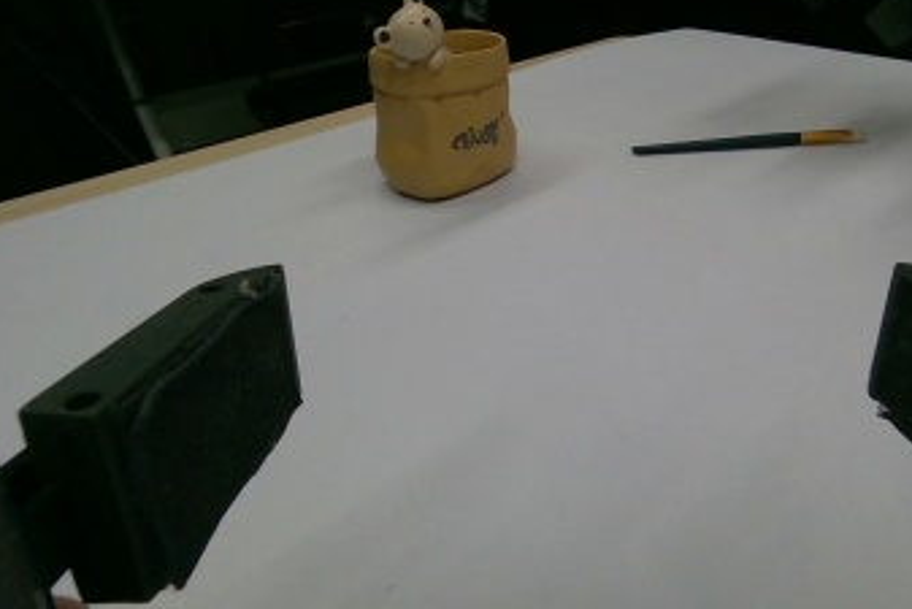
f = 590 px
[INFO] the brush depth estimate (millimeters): 385
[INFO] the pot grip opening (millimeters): 73
